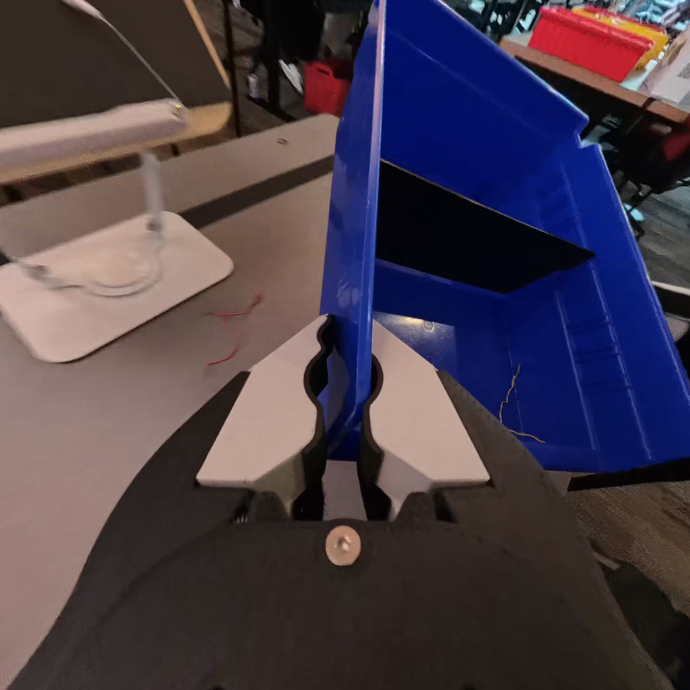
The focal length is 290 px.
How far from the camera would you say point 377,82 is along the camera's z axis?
13.7 cm

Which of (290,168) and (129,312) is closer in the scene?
(129,312)

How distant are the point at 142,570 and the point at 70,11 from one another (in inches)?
14.86

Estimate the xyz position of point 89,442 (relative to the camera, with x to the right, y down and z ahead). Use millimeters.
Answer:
(-231, 88, 261)

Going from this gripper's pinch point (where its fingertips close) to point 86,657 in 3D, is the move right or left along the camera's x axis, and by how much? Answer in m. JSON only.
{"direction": "left", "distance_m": 0.034}

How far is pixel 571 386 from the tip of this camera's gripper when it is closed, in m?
0.19

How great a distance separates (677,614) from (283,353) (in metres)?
0.48

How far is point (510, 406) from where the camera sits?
0.24 metres

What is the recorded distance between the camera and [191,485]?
0.205ft

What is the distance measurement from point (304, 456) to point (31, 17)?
0.36m

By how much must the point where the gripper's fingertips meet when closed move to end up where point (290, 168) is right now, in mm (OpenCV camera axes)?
(-104, -325, 406)

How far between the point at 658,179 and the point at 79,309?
8.449 feet

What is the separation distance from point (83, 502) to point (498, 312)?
0.39 meters

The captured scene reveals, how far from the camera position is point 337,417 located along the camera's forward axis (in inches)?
4.21

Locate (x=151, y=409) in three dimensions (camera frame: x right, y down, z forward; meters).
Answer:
(-0.191, 0.063, 0.285)

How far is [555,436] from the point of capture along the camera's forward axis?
0.713ft

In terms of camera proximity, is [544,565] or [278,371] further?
[278,371]

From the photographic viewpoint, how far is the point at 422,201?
0.18 metres

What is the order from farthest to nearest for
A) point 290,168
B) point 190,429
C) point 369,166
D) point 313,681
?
point 290,168, point 369,166, point 190,429, point 313,681

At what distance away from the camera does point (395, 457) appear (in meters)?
0.07

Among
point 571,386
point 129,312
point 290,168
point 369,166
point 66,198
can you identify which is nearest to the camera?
point 369,166

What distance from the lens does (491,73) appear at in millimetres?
224

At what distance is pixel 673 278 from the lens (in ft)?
6.24

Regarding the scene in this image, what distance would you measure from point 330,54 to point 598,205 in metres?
3.41

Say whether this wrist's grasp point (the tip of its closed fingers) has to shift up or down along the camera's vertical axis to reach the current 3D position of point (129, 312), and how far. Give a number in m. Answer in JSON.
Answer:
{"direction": "up", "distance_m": 0.022}

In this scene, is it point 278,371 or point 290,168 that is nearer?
point 278,371

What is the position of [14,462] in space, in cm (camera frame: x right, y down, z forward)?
(-27.9, 9.9, 24.5)
